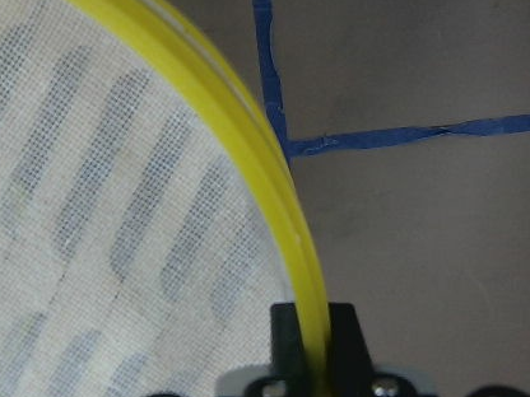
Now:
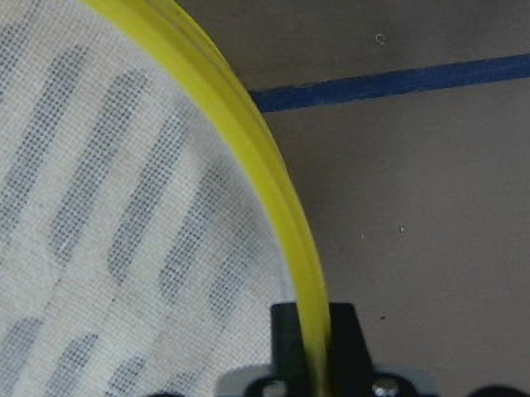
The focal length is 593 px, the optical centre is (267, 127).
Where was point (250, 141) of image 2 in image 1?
moved
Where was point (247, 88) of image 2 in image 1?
hidden
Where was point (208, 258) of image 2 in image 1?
moved
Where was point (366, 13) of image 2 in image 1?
hidden
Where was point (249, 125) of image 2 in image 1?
moved
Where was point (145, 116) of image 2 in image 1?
moved
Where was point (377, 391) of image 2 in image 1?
on the gripper
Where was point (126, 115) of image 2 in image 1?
moved
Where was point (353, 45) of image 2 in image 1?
hidden
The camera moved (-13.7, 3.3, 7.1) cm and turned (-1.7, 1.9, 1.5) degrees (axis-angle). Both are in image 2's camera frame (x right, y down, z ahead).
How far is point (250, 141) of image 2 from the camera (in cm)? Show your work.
In image 1: it moved, so can't triangulate
Depth ≈ 12.8 cm
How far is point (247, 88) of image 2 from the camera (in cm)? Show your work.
In image 1: hidden, so can't triangulate
Depth ≈ 24.8 cm
